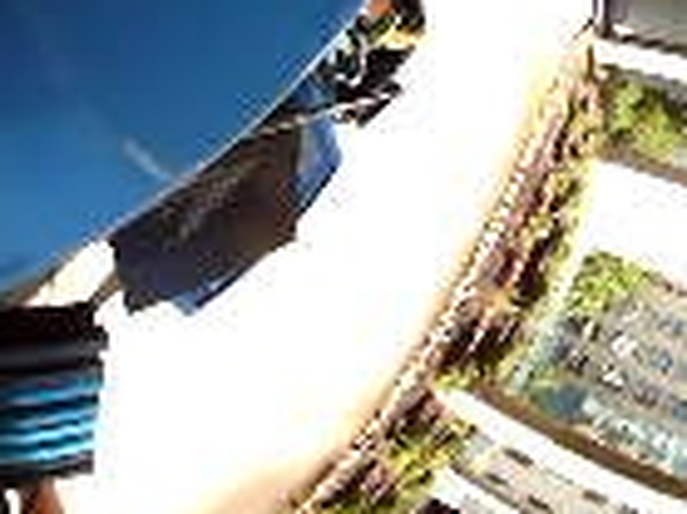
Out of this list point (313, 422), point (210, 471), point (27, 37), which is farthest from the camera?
point (313, 422)

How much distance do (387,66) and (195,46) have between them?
1071mm

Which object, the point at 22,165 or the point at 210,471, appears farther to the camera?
the point at 210,471

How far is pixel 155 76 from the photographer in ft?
0.452

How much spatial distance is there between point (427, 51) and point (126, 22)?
2273 millimetres

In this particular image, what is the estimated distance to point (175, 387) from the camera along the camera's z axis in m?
1.679

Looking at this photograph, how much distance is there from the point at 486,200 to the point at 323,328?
2.533m

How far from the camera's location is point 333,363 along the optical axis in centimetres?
282.7

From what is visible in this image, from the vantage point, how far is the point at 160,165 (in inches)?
6.44

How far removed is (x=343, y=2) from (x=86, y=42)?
0.554ft

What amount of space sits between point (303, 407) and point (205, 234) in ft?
8.404

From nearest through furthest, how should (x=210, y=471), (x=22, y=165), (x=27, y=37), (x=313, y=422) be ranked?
1. (x=27, y=37)
2. (x=22, y=165)
3. (x=210, y=471)
4. (x=313, y=422)

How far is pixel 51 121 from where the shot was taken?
0.365 feet

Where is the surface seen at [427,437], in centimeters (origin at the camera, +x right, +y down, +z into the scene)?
(112.0, 227.2, 475.7)

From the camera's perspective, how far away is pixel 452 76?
2.389m

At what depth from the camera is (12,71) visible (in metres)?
0.089

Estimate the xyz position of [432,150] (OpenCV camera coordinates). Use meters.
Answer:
(0.636, -0.694, 2.570)

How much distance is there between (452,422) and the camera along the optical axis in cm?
516.3

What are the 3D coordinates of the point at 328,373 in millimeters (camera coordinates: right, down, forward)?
(-83, 851, 2851)

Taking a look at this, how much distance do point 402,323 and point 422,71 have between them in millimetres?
2212

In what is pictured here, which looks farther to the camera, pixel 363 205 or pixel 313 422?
pixel 313 422

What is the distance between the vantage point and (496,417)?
4.507 metres

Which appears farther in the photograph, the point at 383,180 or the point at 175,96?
the point at 383,180
